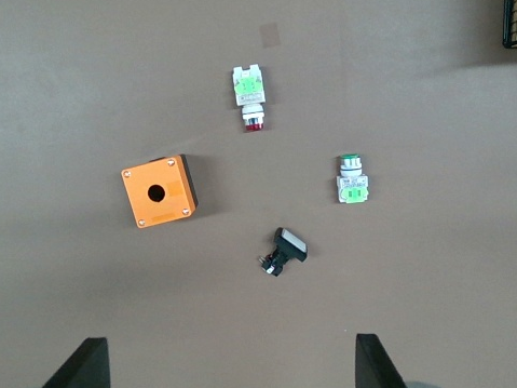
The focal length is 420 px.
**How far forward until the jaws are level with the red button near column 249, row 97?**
15.4 inches

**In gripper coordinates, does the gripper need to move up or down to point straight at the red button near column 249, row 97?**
up

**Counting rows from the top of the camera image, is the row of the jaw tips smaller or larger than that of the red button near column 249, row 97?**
larger

